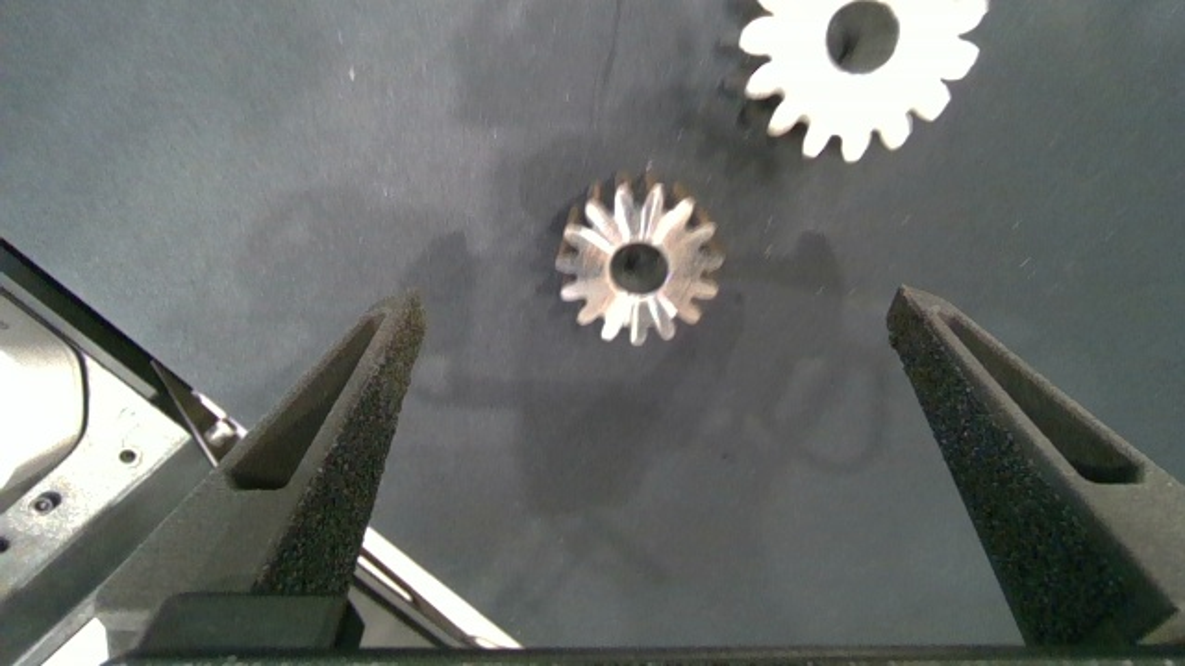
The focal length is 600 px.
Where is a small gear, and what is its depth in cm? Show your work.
Position in the image: (639, 258)
Edges: (562, 247), (709, 275)
Apparent size = sqrt((709 - 562)^2 + (275 - 247)^2) = 150 px
Physical size: about 3.9 cm
Distance from the camera = focal length * physical size / apparent size = 600 * 3.9 / 150 = 15.6 cm
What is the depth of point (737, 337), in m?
0.186
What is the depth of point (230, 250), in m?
0.177
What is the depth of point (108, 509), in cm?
27.6
